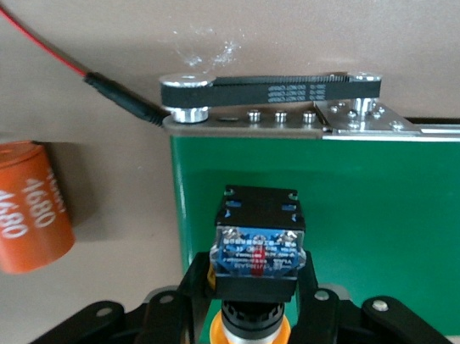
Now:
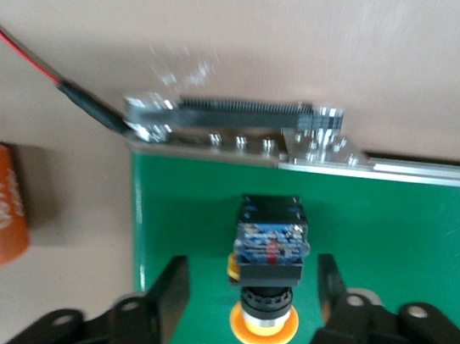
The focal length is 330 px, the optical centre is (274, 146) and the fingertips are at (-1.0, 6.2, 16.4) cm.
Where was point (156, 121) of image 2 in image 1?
[191, 103]
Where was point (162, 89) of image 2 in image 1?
[190, 71]
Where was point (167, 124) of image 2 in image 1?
[204, 105]
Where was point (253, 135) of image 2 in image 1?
[289, 109]
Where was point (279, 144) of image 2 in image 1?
[319, 116]
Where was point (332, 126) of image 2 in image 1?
[369, 93]
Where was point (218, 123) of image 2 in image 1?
[255, 100]
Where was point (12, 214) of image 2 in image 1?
[54, 211]
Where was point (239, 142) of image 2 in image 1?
[279, 118]
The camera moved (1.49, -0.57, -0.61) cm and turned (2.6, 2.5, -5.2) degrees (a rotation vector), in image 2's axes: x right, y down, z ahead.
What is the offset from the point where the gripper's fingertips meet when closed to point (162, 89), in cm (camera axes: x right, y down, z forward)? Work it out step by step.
Match in image 1: (190, 71)
Lens distortion: small
With the camera's turn undone = (190, 71) rotated by (-2.6, -2.5, 5.2) degrees = (182, 78)
Shift in x = 182 - 162 = 20 px
Pixels from centre = 182 - 274 = -92 px
Depth = (focal length * move right - pixels from centre * move ahead) / shift = (330 * 1.49 - (-92) * (-0.61)) / 20 = (491.7 - 56.12) / 20 = 435.58 / 20 = 21.8 cm
Right of the camera = (x - centre x) * depth / focal length = (162 - 274) * 21.8 / 330 = -7.4 cm
Down from the camera = (y - centre y) * depth / focal length = (89 - 146) * 21.8 / 330 = -3.8 cm
From the fingertips = (right, down, depth) - fingertips = (-7.4, -3.8, 21.8) - (-1.0, 6.2, 16.4) = (-6.4, -10.0, 5.4) cm
Between the fingers? no
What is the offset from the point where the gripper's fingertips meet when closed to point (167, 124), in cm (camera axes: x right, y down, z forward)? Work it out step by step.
Match in image 1: (204, 105)
Lens distortion: small
With the camera's turn undone = (204, 105) rotated by (-2.6, -2.5, 5.2) degrees = (193, 113)
Shift in x = 193 - 167 = 26 px
Pixels from centre = 193 - 274 = -81 px
Depth = (focal length * move right - pixels from centre * move ahead) / shift = (330 * 1.49 - (-81) * (-0.61)) / 26 = (491.7 - 49.41) / 26 = 442.29 / 26 = 17.0 cm
Right of the camera = (x - centre x) * depth / focal length = (167 - 274) * 17.0 / 330 = -5.5 cm
Down from the camera = (y - centre y) * depth / focal length = (124 - 146) * 17.0 / 330 = -1.1 cm
From the fingertips = (right, down, depth) - fingertips = (-5.5, -1.1, 17.0) - (-1.0, 6.2, 16.4) = (-4.5, -7.3, 0.6) cm
Between the fingers? no
